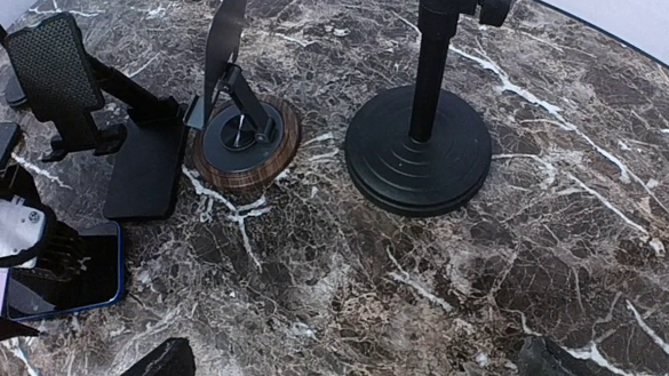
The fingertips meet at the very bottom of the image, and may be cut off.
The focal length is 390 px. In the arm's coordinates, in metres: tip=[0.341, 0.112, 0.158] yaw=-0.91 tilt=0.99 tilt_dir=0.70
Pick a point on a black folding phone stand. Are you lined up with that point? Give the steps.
Black folding phone stand: at (62, 80)
Going straight down, the gripper lands at: (372, 374)
Offset right in the image ≈ -0.187 m
Offset up in the image ≈ 0.144 m
Image right, in the arm's axes = (cos(yaw), sin(yaw)) = (cos(-0.91), sin(-0.91)) = (0.614, -0.790)
Image up, in the arm's axes = (-sin(yaw), cos(yaw)) = (0.790, 0.614)
Move = offset right * image right + offset up * image up = -0.187 * (0.614, -0.790) + 0.144 * (0.790, 0.614) = (-0.001, 0.236) m
Goal = tip + move = (0.341, 0.112) + (-0.001, 0.236) = (0.340, 0.348) m
Distance to move = sqrt((-0.001)^2 + 0.236^2) = 0.236 m
Lined up (within 0.02 m)? 0.236 >= 0.02, so no
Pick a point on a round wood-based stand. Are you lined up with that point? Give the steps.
Round wood-based stand: at (253, 168)
Going straight down, the gripper lands at: (372, 374)
Offset right in the image ≈ -0.088 m
Offset up in the image ≈ 0.147 m
Image right, in the arm's axes = (cos(yaw), sin(yaw)) = (cos(-0.91), sin(-0.91)) = (0.614, -0.790)
Image up, in the arm's axes = (-sin(yaw), cos(yaw)) = (0.790, 0.614)
Move = offset right * image right + offset up * image up = -0.088 * (0.614, -0.790) + 0.147 * (0.790, 0.614) = (0.062, 0.160) m
Goal = tip + move = (0.341, 0.112) + (0.062, 0.160) = (0.403, 0.272) m
Distance to move = sqrt(0.062^2 + 0.160^2) = 0.172 m
Lined up (within 0.02 m)? 0.172 >= 0.02, so no
